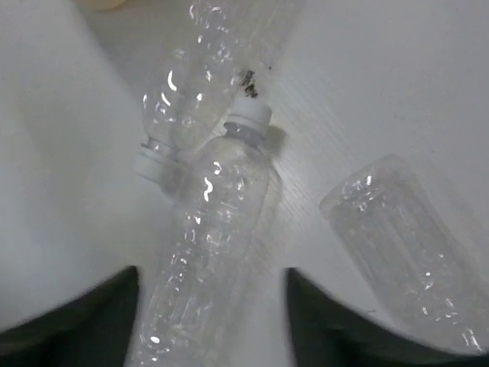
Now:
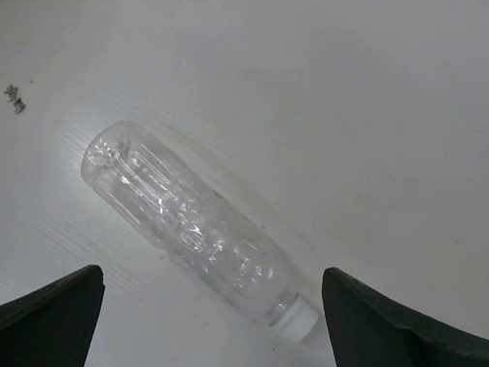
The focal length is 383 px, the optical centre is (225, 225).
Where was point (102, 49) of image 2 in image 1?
[364, 47]
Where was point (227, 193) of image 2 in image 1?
[477, 263]
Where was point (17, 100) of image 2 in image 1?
[250, 86]
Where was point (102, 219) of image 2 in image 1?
[312, 246]
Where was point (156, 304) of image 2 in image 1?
hidden
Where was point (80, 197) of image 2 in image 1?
[293, 213]
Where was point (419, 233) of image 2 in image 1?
out of view
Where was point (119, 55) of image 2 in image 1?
[382, 58]
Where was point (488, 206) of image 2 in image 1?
out of view
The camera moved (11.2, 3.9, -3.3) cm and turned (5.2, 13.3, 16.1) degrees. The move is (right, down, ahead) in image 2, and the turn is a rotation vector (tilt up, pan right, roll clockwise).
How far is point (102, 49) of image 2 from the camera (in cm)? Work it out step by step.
Same point in image 1: (364, 47)
Lens distortion: small
Without the rotation = (364, 47) rotated by (-5.2, -13.3, -16.1) degrees = (222, 76)
Shift in x = 222 - 102 = 120 px
Pixels from centre = 222 - 225 = -3 px
Depth = (focal length × move right - pixels from centre × move ahead) / shift = (383 × 11.2 - (-3) × (-3.3)) / 120 = (4289.6 - 9.9) / 120 = 4279.7 / 120 = 35.7 cm
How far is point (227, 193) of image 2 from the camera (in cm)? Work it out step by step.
Same point in image 1: (477, 263)
Lens distortion: small
Without the rotation = (477, 263) rotated by (-5.2, -13.3, -16.1) degrees = (372, 239)
Shift in x = 372 - 227 = 145 px
Pixels from centre = 372 - 225 = 147 px
Depth = (focal length × move right - pixels from centre × move ahead) / shift = (383 × 11.2 - 147 × (-3.3)) / 145 = (4289.6 - (-485.1)) / 145 = 4774.7 / 145 = 32.9 cm
